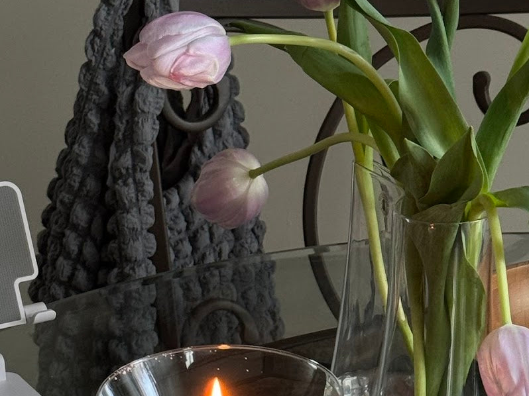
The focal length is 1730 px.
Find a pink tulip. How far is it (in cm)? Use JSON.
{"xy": [181, 51], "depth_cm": 93.9}
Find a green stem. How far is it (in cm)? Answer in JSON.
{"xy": [369, 204], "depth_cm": 109.8}
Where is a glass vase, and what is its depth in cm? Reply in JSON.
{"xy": [411, 375], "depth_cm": 105.8}
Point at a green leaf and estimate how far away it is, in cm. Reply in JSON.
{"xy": [413, 79], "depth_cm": 100.5}
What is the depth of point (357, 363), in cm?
111.4
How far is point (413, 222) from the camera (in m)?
1.01
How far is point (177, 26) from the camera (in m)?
0.94
